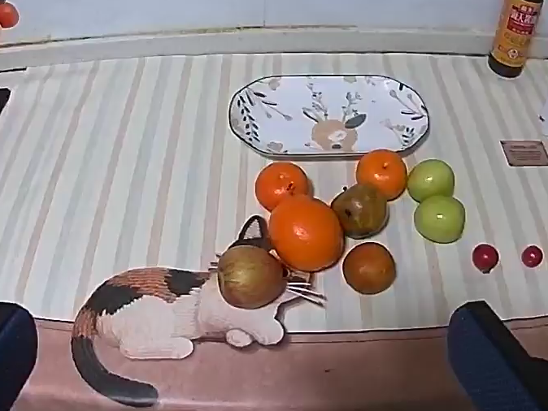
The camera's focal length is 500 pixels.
Q1. If the arm was aimed at the brown pear located at column 252, row 276 but stopped at the greenish-brown pear located at column 360, row 211, on which side of its target did it miss, left or right?
A1. Right.

Q2. To line the brown pear located at column 252, row 276 up vertically with the greenish-brown pear located at column 360, row 211 in the picture, must the brown pear located at column 252, row 276 slide to the left?
A2. No.

